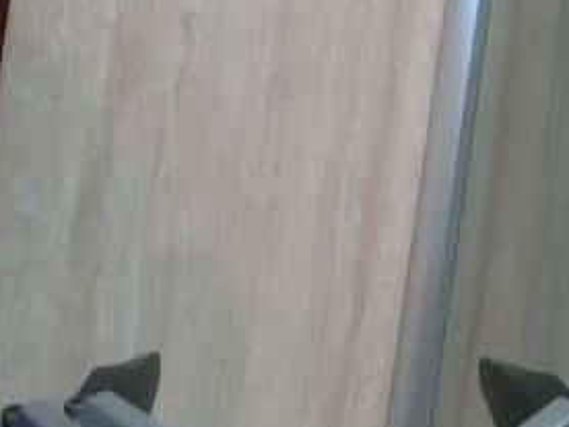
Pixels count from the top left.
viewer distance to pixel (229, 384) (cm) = 61.3
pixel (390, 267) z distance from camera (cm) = 75.3
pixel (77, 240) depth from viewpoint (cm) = 49.4
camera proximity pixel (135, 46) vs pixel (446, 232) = pixel (135, 46)
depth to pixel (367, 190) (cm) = 71.2
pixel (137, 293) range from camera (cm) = 53.4
